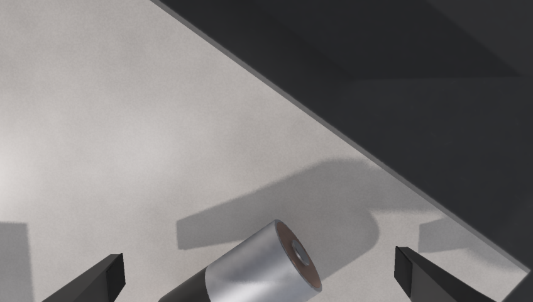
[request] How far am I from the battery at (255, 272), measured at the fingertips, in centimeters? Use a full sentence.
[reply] The Euclidean distance from the gripper fingertips to the battery at (255, 272) is 1.4 centimeters.
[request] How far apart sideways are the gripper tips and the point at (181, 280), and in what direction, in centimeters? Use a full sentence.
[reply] The side offset from the fingertips to the point at (181, 280) works out to 3.7 centimeters to the left.
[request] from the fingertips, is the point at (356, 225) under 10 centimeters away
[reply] Yes.
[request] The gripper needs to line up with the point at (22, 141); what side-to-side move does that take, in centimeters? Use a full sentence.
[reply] The TCP must translate sideways to align with the point at (22, 141), by 10.3 centimeters to the left.
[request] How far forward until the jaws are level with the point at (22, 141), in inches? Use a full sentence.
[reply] In the gripper's forward direction, the gap from the tips to the point at (22, 141) measures 0.9 inches.
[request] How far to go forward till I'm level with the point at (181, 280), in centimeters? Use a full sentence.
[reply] The axial distance from the jaws to the point at (181, 280) is 1.9 centimeters.
